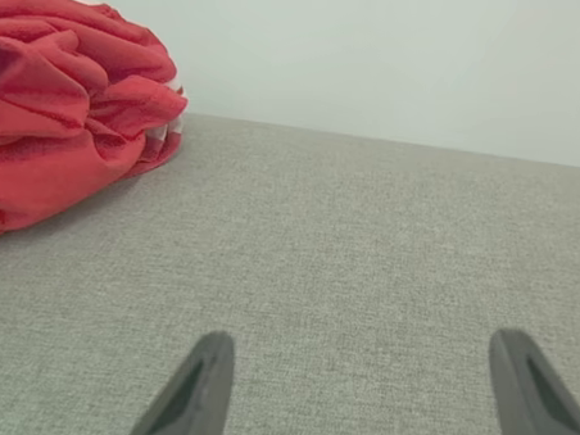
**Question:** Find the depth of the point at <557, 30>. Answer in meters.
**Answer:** Roughly 0.604 m from the viewpoint.

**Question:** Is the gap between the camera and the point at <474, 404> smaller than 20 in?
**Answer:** yes

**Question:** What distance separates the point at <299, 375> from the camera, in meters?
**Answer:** Around 0.237 m.

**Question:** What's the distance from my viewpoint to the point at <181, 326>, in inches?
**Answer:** That's 10.3 in.

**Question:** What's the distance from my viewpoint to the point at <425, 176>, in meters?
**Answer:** It's about 0.410 m away.

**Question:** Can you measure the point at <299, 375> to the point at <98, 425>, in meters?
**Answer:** It's about 0.075 m.

